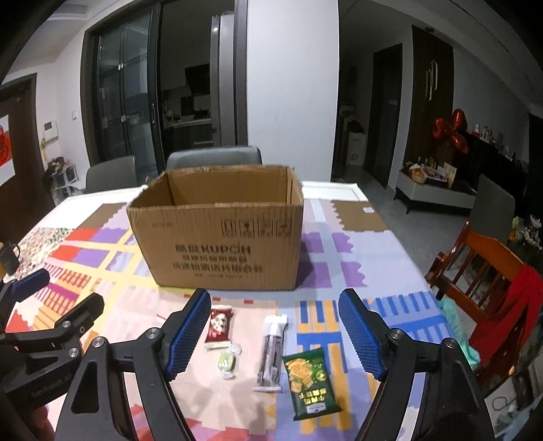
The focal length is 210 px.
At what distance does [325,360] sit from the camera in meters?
0.223

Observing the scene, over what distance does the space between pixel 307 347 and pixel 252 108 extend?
1.369 metres

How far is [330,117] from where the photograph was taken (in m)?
1.212

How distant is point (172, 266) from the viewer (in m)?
0.282

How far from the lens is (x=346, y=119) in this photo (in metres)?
3.174

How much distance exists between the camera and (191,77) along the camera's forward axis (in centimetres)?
258.2

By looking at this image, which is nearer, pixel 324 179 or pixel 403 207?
pixel 324 179

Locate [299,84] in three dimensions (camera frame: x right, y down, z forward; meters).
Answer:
(0.162, -0.955, 1.089)

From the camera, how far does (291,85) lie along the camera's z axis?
109.5 cm

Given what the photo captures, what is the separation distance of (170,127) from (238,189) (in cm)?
352.7

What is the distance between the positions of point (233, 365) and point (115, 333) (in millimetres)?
197

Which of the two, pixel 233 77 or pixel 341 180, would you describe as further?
pixel 341 180

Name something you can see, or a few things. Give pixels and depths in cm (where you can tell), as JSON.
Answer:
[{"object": "red packet", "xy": [218, 326], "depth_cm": 24.6}, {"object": "small pale green candy", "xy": [226, 361], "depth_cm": 21.6}, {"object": "dark green packet", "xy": [311, 383], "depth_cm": 19.1}, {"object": "long clear stick pack", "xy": [272, 349]}]

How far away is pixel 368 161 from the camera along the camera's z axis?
10.353 feet

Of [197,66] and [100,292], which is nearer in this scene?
[100,292]

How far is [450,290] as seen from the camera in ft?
1.374

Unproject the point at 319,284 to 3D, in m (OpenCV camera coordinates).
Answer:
(0.074, 0.083, 0.330)

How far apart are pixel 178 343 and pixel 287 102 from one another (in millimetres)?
1421
